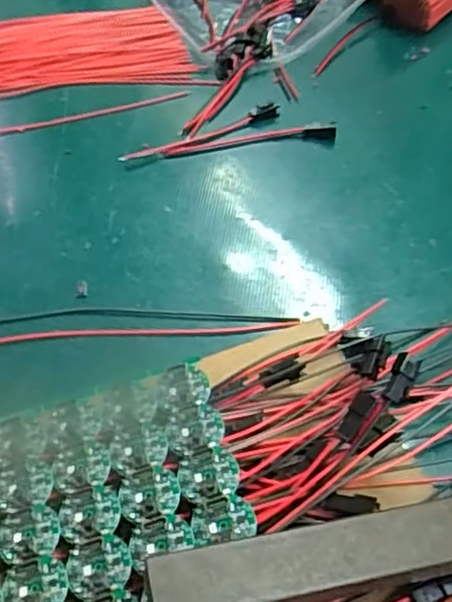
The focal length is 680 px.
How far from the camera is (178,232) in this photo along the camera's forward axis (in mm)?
347

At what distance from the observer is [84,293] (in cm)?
32.0

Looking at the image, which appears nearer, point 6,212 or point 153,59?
point 6,212

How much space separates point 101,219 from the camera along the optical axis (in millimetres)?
353

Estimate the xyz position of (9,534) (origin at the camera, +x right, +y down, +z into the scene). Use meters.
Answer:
(-0.076, 0.082, 0.238)

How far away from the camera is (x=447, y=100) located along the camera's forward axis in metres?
0.41

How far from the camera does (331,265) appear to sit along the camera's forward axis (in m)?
0.33

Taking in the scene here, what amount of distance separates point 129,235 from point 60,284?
45 mm

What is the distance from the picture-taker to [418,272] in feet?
1.09

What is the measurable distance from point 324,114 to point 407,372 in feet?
0.69

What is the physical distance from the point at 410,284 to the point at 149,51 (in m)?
0.24

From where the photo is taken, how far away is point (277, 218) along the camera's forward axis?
0.35 metres

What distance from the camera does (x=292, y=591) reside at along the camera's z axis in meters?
0.20

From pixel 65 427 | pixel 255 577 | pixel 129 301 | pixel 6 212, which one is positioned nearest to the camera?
pixel 255 577

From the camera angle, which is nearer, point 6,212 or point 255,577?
point 255,577

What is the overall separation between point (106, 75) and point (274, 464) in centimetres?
29.0

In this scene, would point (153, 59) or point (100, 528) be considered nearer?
point (100, 528)

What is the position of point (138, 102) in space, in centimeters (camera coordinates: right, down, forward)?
(-5.5, -12.4, 41.8)

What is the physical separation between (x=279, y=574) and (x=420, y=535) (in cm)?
4.7

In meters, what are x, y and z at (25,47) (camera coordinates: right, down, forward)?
(-0.133, -0.168, 0.438)

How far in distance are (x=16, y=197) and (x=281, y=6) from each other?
23.6cm

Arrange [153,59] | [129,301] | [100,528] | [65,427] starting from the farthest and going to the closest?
1. [153,59]
2. [129,301]
3. [65,427]
4. [100,528]

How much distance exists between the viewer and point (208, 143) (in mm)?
393
